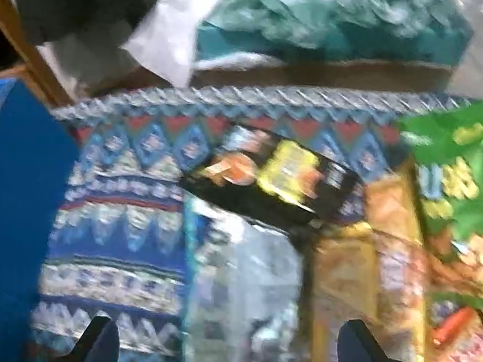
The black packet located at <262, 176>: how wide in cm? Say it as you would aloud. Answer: Nine centimetres.
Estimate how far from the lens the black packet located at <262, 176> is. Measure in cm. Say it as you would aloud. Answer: Twenty-three centimetres.
